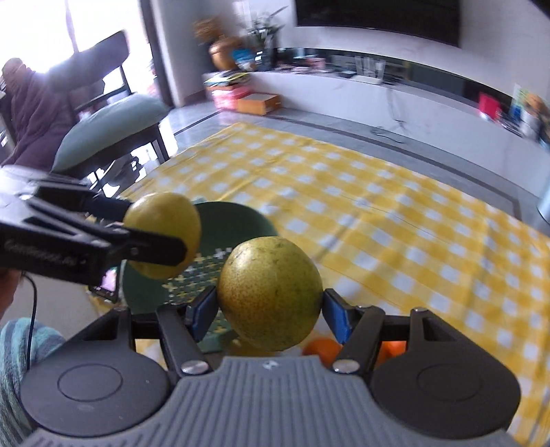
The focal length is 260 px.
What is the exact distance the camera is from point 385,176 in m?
0.490

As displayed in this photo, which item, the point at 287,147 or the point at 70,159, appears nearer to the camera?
the point at 287,147

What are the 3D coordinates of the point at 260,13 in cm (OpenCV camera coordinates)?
(-9.1, -186.8, 161.0)

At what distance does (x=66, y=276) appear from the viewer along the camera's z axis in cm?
8.4

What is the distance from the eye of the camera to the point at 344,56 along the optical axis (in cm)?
157.6

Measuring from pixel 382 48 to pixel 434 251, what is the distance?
1736 mm

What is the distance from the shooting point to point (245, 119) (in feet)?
6.147

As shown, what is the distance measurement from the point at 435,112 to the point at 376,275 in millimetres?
1467

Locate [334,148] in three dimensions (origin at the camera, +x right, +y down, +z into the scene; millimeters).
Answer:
(152, -201, 587)

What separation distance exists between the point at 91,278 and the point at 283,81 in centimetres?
208.5

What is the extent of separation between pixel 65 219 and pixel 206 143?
641 mm

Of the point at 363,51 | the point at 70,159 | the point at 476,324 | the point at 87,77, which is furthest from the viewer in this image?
the point at 363,51

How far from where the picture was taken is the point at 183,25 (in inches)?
73.50

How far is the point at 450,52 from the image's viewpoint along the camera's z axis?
1.044 meters

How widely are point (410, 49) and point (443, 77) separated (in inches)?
11.63

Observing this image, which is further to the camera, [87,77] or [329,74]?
[329,74]

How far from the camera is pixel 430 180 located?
1.547ft

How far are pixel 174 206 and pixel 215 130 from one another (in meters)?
1.855

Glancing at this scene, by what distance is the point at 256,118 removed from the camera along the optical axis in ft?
6.058

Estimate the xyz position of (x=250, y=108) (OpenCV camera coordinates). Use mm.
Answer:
(-174, -1001, 1930)

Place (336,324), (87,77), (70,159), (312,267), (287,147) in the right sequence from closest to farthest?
(336,324) → (312,267) → (287,147) → (70,159) → (87,77)

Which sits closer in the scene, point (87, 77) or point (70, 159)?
point (70, 159)

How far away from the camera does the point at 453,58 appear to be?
1064 mm
